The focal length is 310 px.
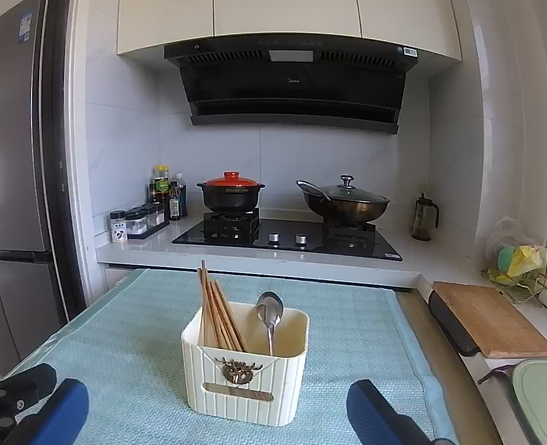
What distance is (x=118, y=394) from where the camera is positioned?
386 mm

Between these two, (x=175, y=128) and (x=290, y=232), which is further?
(x=175, y=128)

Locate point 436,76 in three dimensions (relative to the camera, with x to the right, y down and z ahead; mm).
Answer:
(727, -664, 1134)

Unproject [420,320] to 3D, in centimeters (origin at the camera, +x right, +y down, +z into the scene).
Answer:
(37.3, 21.7, 68.7)

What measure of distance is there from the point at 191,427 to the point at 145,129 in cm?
123.4

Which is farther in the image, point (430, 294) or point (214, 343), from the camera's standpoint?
point (430, 294)

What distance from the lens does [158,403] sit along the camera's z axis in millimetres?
384

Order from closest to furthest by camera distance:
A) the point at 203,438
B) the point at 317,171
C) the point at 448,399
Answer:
1. the point at 203,438
2. the point at 448,399
3. the point at 317,171

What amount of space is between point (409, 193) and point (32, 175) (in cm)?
151.5

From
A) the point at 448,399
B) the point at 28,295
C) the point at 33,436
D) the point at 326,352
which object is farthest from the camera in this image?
the point at 28,295

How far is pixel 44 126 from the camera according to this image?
2.545ft

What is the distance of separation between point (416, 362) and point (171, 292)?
1.996 feet

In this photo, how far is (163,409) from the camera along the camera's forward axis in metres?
0.374

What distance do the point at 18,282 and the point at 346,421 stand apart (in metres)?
1.252

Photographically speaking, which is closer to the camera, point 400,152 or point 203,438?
point 203,438

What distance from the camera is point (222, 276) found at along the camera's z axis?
85.9cm

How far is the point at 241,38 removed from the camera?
3.114 feet

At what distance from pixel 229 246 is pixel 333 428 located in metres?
0.681

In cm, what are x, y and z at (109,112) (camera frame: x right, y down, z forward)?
(-55.9, -42.8, 97.5)

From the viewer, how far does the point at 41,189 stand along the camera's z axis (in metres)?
0.831

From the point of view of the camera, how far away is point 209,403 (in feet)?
1.206

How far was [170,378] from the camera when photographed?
442 millimetres

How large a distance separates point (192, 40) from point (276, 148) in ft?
1.974
